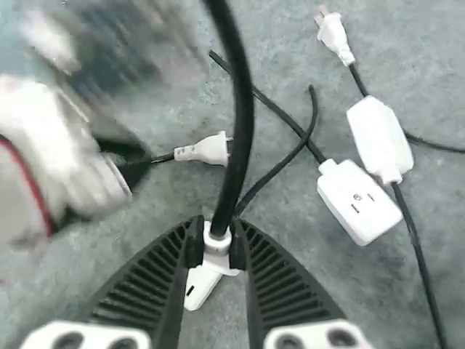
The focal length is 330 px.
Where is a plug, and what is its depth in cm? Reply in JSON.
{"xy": [365, 211], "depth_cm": 20.0}
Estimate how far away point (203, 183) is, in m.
0.238
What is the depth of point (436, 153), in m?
0.228
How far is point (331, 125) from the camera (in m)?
0.243
